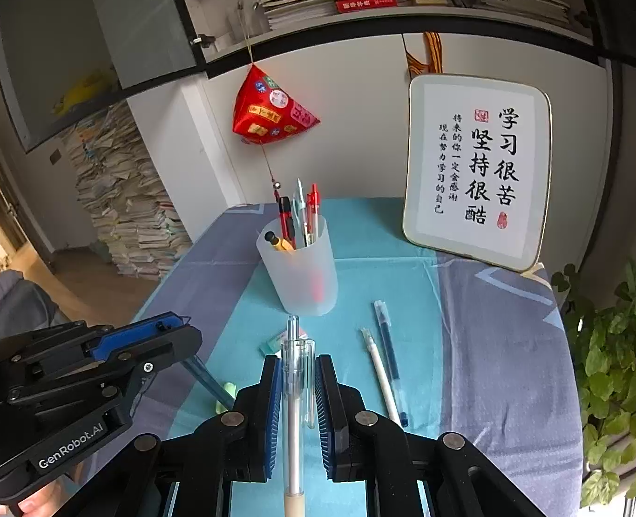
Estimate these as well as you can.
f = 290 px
Operator: How far do you reckon the spot at (466, 221) is from the spot at (495, 245)?
A) 11 cm
B) 7 cm
C) 5 cm
Robot: C) 5 cm
Operator: Between the spot at (91, 239) and the spot at (65, 167), what's the distance?
A) 77 cm
B) 41 cm
Robot: A) 77 cm
Operator: Give me the depth of the spot at (91, 239).
A) 102 cm
B) 50 cm
C) 422 cm
D) 207 cm
Robot: D) 207 cm
Operator: Say the depth of the spot at (174, 275).
A) 44 cm
B) 93 cm
Robot: A) 44 cm
